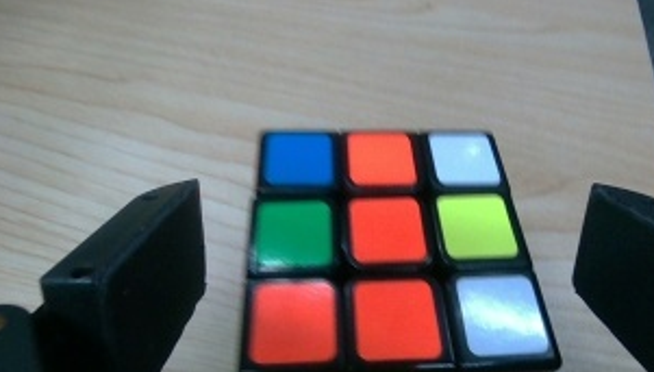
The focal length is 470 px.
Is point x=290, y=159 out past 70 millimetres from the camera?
yes
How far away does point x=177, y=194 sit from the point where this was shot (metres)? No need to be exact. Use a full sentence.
Point x=177, y=194 appears at a camera distance of 0.08 metres.
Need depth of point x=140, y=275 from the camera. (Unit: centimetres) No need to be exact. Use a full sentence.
Point x=140, y=275 lies at roughly 7 centimetres from the camera.
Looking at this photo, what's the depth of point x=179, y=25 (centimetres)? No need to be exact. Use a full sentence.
Seen from the camera, point x=179, y=25 lies at a depth of 23 centimetres.
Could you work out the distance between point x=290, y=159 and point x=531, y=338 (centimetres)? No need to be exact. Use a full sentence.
A straight line from point x=290, y=159 to point x=531, y=338 would be 6 centimetres long.
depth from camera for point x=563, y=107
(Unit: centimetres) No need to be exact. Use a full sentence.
The camera is separated from point x=563, y=107 by 20 centimetres.
